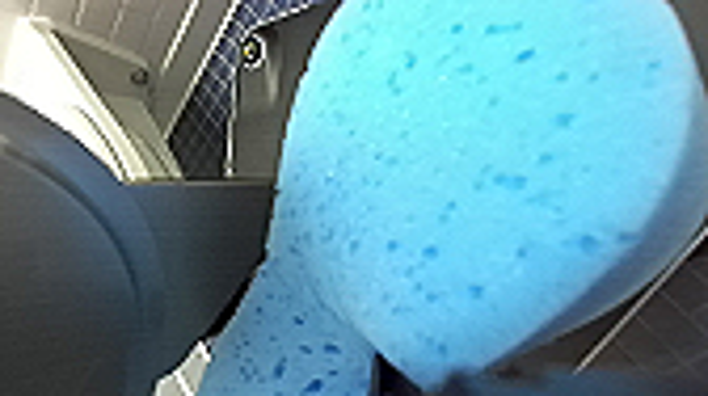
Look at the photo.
[INFO] true distance the spot at [166, 65] to the spot at [238, 103]: 50.9 cm
[INFO] true distance the spot at [40, 65] to the spot at [145, 40]: 24.1 cm
[INFO] true distance the spot at [61, 82] to the spot at [284, 40]: 48.3 cm
[INFO] depth to the spot at [701, 309]: 52.2 cm
